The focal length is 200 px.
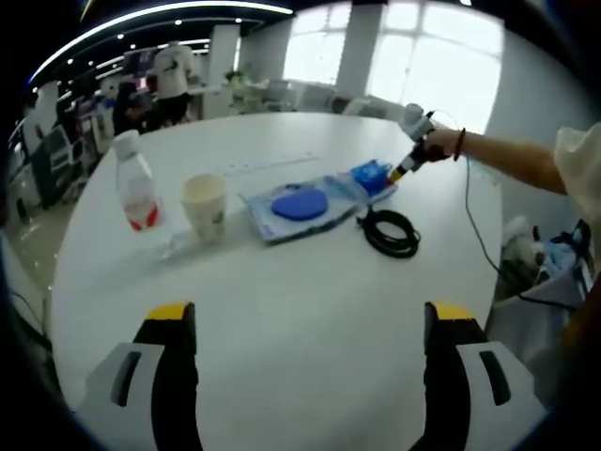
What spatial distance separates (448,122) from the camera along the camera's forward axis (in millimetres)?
1624

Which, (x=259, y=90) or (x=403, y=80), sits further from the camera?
(x=259, y=90)

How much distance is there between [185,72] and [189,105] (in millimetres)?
504

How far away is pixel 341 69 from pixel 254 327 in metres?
3.417

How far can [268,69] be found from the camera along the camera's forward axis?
12.714 ft

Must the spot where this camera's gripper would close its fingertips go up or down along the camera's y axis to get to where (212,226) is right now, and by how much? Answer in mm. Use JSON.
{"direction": "up", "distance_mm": 42}

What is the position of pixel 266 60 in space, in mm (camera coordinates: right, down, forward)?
(-1074, -4101, 3813)

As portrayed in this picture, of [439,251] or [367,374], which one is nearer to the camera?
[367,374]

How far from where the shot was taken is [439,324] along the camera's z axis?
0.072 meters

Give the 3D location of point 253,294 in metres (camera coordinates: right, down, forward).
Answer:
(-0.065, 0.088, 0.219)

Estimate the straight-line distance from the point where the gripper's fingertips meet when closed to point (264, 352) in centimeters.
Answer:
10.4

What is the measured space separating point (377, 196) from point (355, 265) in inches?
8.02

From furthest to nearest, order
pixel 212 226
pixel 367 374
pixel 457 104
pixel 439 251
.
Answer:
pixel 457 104
pixel 439 251
pixel 212 226
pixel 367 374

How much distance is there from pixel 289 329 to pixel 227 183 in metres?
0.311

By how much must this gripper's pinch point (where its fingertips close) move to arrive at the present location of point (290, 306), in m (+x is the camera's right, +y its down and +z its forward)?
(-0.018, 0.049, 0.091)

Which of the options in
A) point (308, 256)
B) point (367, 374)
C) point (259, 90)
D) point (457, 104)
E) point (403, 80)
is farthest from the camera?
point (259, 90)

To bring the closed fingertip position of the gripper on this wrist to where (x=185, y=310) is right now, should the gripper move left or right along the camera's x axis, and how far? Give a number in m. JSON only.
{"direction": "left", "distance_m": 0.059}

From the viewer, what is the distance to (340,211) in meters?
0.346

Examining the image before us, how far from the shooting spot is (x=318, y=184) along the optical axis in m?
0.405

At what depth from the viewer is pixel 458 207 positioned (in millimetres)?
498

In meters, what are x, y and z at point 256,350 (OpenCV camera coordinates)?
(-0.053, 0.134, 0.168)

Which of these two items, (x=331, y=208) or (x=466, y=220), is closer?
(x=331, y=208)

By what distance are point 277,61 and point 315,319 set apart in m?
5.123

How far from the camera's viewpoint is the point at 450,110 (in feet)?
5.059

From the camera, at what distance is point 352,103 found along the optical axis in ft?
4.074

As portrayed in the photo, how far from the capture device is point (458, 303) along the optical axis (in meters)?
0.236

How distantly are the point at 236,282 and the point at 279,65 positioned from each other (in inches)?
195.43
